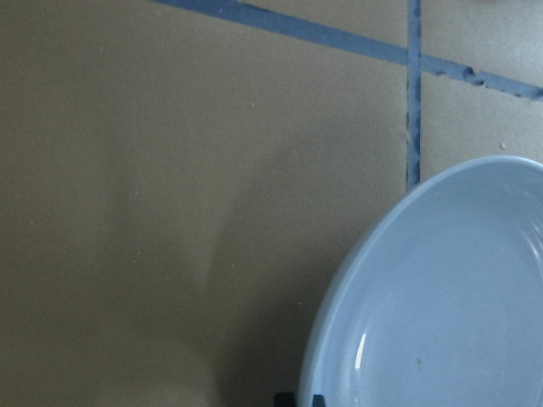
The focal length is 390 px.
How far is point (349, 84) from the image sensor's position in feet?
0.645

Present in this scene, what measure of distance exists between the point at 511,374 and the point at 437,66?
0.179 meters

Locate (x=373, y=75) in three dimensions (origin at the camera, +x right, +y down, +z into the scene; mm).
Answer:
(52, -68, 204)

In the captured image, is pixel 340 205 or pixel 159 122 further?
pixel 340 205

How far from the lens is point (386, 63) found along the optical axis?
0.208 metres

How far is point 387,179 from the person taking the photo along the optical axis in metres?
0.207

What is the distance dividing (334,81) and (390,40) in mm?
46

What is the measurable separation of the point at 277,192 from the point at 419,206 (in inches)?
2.72

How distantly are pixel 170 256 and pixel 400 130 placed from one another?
5.38 inches

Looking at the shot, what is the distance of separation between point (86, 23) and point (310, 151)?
0.340 ft

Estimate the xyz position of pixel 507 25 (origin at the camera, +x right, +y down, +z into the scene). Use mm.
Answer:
(154, -118, 256)

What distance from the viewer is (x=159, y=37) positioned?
0.155 m

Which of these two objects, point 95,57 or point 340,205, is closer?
point 95,57

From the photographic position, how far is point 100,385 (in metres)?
0.144

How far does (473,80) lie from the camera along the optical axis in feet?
0.785

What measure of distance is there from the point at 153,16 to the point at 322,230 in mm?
116

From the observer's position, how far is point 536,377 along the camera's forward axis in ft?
0.741

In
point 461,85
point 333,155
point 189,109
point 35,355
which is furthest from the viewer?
point 461,85

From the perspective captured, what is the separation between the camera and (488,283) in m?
0.214

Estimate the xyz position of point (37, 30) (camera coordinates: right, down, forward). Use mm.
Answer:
(-81, -61, 136)

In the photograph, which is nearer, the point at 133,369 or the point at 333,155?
the point at 133,369

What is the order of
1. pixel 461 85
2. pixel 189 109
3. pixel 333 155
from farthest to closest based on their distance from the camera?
1. pixel 461 85
2. pixel 333 155
3. pixel 189 109

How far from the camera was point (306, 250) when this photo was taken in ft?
0.602
